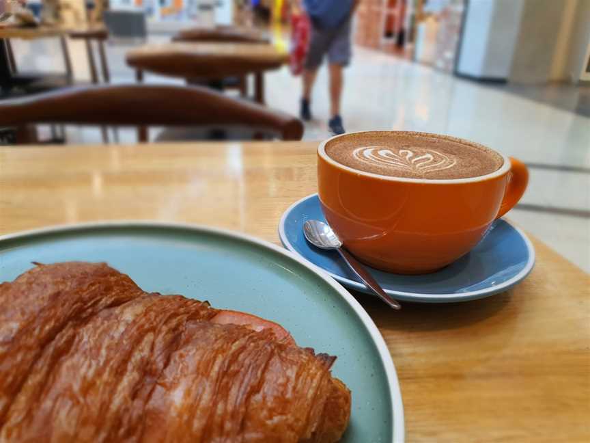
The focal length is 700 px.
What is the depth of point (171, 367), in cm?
30.0
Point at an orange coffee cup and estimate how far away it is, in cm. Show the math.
Position in the image: (414, 211)
Endpoints: (324, 211), (520, 197)
Size in the image = sqrt((520 - 324)**2 + (211 - 197)**2) = 196 px
Real size ~ 11.3 cm
Distance from the camera = focal length * real size / size in the image = 700 * 11.3 / 196 = 40.4 cm
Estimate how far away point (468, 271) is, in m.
0.431
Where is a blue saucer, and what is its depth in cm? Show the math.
Position in the image: (434, 286)
Endpoints: (283, 243), (526, 274)
Size in the image = sqrt((526 - 283)**2 + (274 - 243)**2) = 245 px
Real size ~ 15.0 cm
Distance from the camera = focal length * real size / size in the image = 700 * 15.0 / 245 = 42.9 cm
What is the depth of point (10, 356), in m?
0.291
